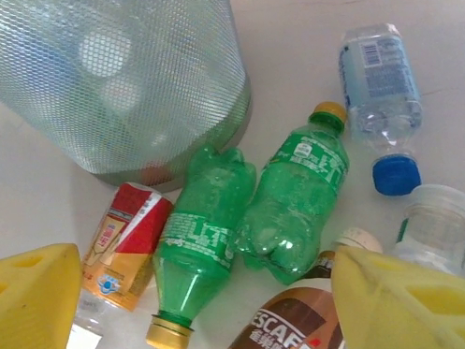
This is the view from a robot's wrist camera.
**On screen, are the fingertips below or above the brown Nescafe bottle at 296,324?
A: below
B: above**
B: above

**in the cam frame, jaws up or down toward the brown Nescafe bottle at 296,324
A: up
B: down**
B: down

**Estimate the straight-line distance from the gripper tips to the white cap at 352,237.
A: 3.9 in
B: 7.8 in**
B: 7.8 in

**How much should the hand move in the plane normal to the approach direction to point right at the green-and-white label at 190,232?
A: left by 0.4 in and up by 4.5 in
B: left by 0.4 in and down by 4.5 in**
B: left by 0.4 in and down by 4.5 in

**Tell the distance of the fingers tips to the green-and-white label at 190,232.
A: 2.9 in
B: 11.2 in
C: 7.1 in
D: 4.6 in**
C: 7.1 in

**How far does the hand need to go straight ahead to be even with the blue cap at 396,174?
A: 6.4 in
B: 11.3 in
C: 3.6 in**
A: 6.4 in

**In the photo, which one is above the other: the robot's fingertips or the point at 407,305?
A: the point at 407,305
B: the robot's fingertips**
B: the robot's fingertips

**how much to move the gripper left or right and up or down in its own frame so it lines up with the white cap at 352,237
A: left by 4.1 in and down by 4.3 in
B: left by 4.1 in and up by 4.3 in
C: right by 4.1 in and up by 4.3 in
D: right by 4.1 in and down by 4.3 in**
D: right by 4.1 in and down by 4.3 in

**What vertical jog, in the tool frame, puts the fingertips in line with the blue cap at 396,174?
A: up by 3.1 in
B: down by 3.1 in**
B: down by 3.1 in

